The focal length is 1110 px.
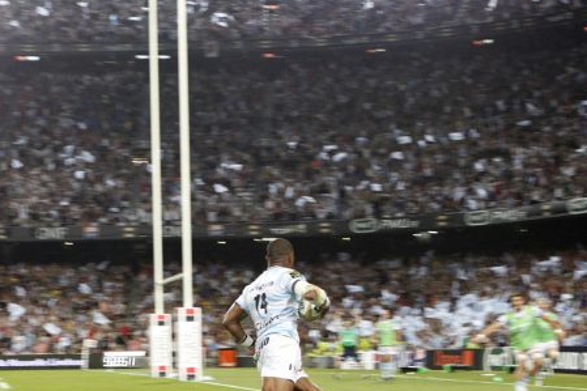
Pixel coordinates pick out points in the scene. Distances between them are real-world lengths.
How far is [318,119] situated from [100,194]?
1069cm

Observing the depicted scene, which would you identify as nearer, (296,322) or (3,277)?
(296,322)

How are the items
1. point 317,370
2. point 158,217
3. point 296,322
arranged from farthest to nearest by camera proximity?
1. point 317,370
2. point 158,217
3. point 296,322

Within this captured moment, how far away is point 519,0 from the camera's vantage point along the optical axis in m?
49.7

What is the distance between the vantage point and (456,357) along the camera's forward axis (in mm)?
40811

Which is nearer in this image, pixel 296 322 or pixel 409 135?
pixel 296 322

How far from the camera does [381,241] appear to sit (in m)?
50.2

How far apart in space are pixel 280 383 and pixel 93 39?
150ft

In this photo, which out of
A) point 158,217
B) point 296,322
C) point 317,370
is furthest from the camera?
point 317,370

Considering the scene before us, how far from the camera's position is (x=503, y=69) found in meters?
50.7

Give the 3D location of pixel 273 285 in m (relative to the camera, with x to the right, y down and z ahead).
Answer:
(-0.17, 0.76, 9.31)

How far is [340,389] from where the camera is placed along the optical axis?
26.3m

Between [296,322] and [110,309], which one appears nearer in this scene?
[296,322]

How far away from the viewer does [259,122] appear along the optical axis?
171ft

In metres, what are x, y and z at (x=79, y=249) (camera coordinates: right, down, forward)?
(-9.79, 2.44, 50.19)

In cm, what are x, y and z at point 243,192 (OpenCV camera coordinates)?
(-221, -11, 4928)

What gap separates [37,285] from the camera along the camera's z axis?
48662 millimetres

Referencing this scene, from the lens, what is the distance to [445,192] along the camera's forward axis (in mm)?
47264

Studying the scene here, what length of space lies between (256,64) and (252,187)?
7731mm

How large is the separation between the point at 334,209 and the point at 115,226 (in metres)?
9.48

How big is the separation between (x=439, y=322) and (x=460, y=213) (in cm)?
464

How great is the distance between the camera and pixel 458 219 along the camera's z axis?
1796 inches

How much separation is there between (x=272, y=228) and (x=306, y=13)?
11.8 metres
